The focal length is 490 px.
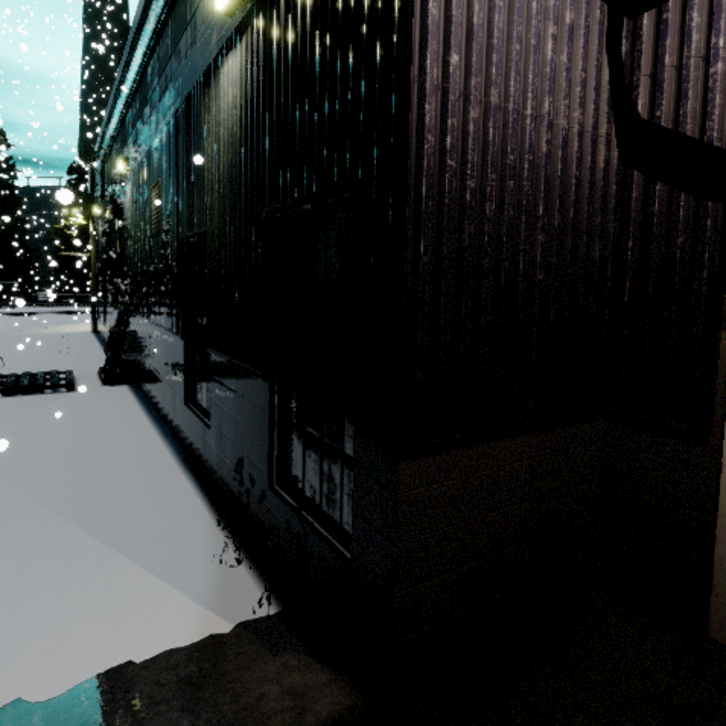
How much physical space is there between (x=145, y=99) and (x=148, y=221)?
3.11 meters

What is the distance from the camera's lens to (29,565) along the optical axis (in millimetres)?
4601

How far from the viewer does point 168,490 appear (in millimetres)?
6235

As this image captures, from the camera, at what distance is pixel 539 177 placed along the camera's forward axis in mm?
3086

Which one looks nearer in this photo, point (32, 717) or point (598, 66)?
point (32, 717)

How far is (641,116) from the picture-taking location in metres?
3.37

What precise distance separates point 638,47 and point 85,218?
6032 cm

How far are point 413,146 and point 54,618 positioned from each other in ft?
14.0

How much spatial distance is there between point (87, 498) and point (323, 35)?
5.59 m

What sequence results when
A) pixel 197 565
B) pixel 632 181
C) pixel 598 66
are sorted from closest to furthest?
1. pixel 598 66
2. pixel 632 181
3. pixel 197 565

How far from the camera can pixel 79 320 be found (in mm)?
33583

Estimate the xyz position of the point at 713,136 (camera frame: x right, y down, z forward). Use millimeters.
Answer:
(2282, -1491, 3009)

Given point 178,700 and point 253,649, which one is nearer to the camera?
point 178,700

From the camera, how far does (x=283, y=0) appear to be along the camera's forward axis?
12.3ft

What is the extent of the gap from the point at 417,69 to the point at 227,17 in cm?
374

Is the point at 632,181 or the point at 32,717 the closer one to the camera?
the point at 32,717

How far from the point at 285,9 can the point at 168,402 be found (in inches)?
262

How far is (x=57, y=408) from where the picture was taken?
992cm

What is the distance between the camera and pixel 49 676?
3.38 m

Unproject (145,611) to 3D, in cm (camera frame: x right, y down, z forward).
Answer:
(-170, 191, 402)

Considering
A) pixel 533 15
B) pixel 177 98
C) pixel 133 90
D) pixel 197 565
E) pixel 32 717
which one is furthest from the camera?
pixel 133 90

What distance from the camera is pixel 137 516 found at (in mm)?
5539

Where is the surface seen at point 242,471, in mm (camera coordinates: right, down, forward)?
(-1256, 1095, 5255)
